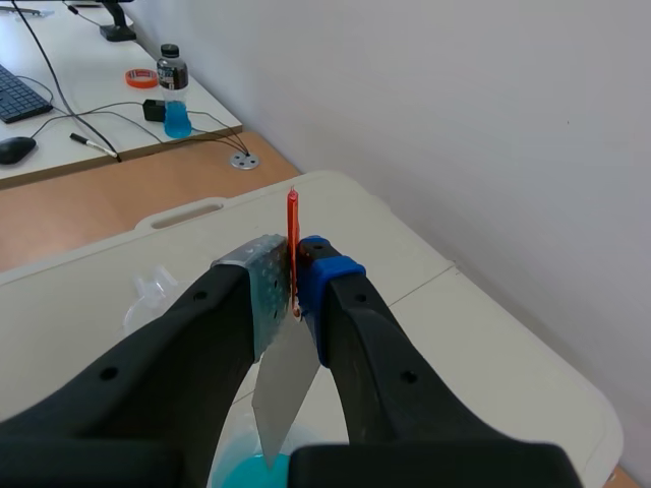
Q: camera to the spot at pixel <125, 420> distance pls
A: 0.059 meters
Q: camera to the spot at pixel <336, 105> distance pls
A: 0.849 meters
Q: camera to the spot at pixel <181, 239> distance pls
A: 0.523 meters
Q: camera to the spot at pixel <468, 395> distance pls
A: 0.444 meters
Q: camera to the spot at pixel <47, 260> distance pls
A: 0.461 meters
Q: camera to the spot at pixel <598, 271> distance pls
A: 0.565 meters
